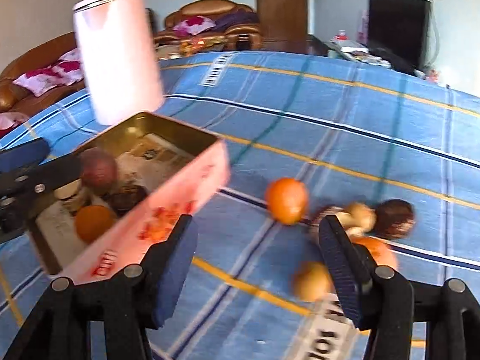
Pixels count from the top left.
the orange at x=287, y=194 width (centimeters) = 3.6
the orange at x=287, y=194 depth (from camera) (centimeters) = 20.8
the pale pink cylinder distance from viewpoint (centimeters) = 32.7
